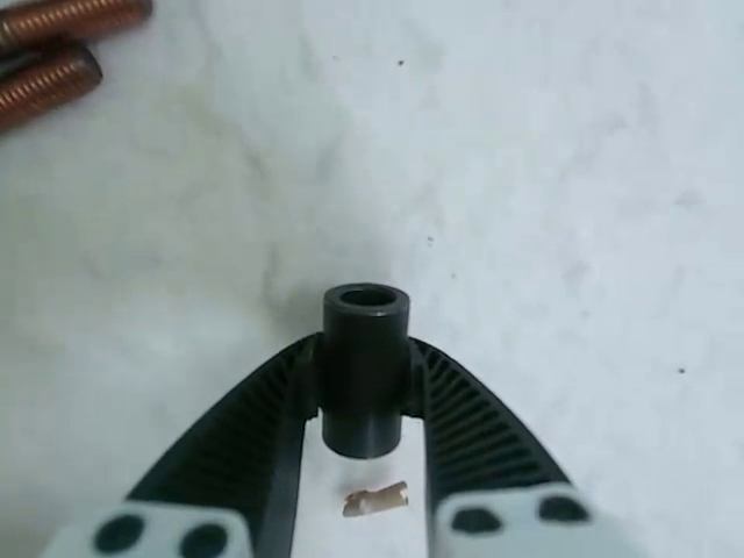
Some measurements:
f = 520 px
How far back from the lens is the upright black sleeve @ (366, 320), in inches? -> Roughly 4 inches
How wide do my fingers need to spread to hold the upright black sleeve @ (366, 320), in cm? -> Roughly 2 centimeters
